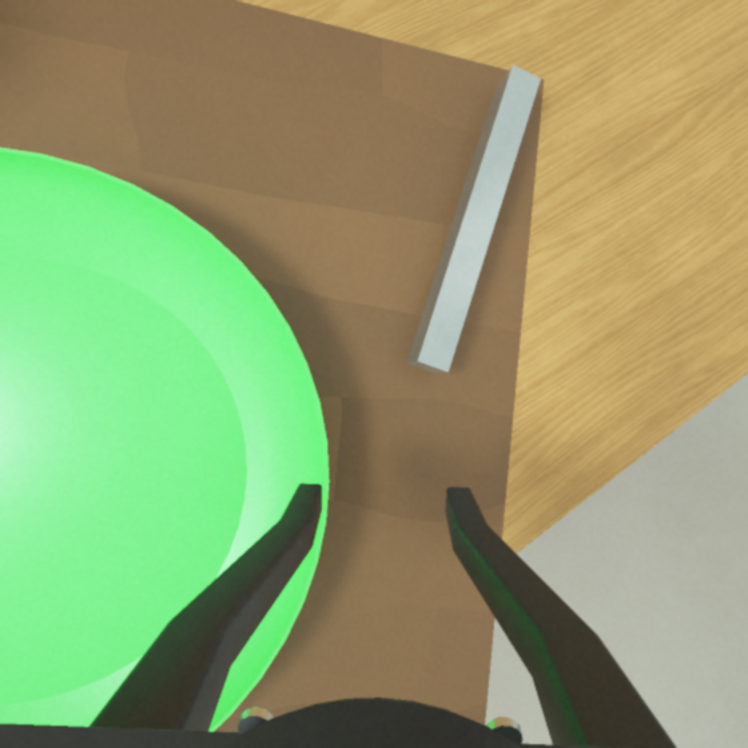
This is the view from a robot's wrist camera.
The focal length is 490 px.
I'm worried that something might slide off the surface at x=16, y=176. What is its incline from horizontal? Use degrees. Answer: 48
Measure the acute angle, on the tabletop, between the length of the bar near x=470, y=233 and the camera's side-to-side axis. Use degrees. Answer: 71
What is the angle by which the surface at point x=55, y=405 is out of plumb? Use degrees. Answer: 90
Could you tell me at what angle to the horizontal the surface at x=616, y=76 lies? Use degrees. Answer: 0
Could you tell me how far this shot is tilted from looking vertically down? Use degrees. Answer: 12
